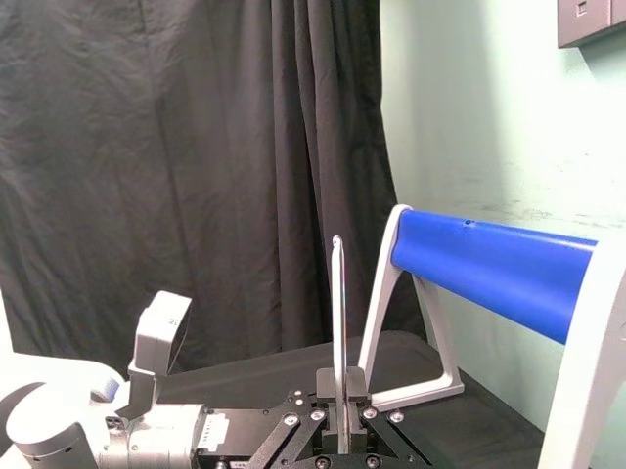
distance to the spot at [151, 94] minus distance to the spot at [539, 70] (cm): 43.9
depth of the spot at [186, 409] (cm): 33.1
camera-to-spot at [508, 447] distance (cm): 43.7
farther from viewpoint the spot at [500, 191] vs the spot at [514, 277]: spot at [500, 191]
